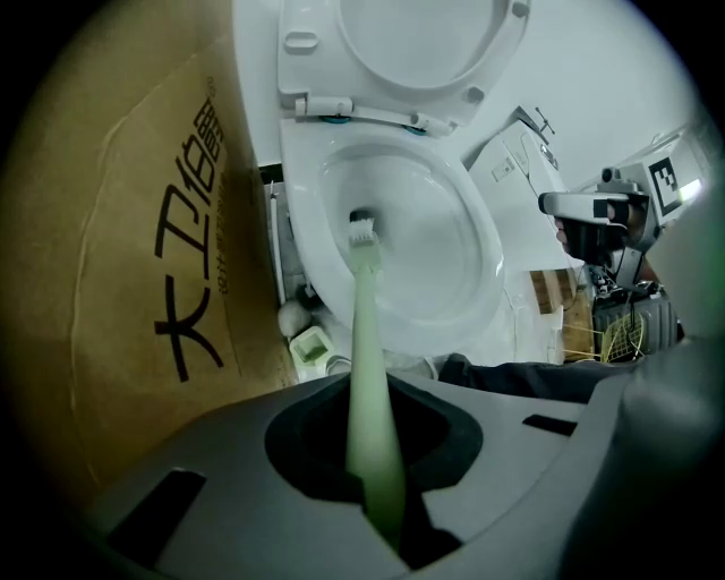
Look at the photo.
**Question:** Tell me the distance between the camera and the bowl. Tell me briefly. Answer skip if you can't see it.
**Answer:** Estimated at 12.4 inches.

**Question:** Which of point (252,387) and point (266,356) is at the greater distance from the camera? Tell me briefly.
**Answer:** It would be point (266,356).

